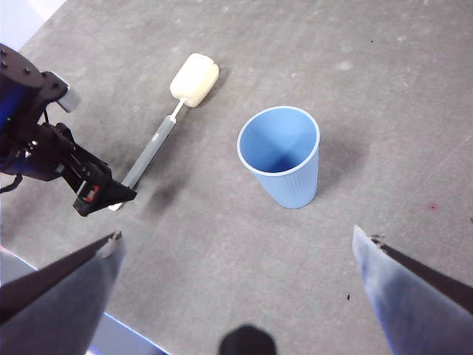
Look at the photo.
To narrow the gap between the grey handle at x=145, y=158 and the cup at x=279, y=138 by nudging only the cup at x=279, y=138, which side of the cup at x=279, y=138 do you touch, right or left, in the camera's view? Right
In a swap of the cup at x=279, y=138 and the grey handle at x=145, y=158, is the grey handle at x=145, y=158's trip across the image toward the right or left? Right
